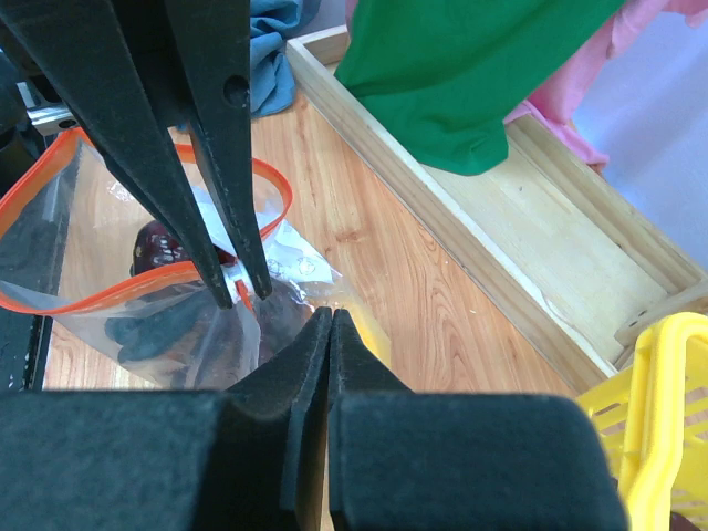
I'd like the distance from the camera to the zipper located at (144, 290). It's about 19 centimetres away.
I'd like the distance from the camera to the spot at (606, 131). It's about 66 centimetres away.
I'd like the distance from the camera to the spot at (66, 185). It's about 44 centimetres away.
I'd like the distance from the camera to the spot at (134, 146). It's about 12 centimetres away.
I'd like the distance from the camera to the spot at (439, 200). It's about 48 centimetres away.
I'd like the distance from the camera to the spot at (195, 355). It's about 22 centimetres away.
